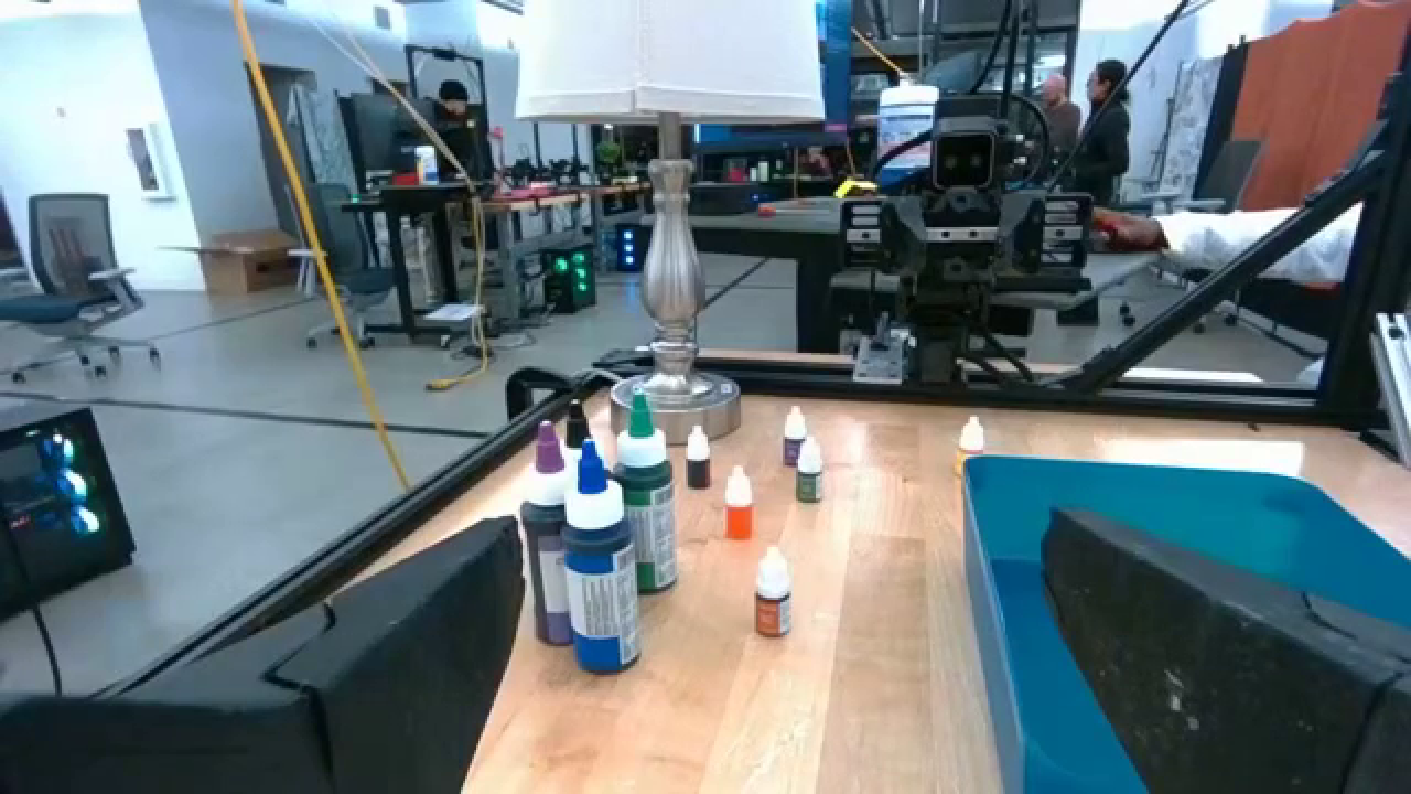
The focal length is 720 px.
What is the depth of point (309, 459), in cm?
259.0
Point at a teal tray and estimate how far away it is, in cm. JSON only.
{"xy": [1257, 519], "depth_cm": 39.0}
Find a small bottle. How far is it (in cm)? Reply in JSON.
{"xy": [772, 585], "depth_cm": 38.3}
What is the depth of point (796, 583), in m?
0.427
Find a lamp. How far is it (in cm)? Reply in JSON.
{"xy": [629, 62], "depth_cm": 47.0}
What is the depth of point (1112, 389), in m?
0.700
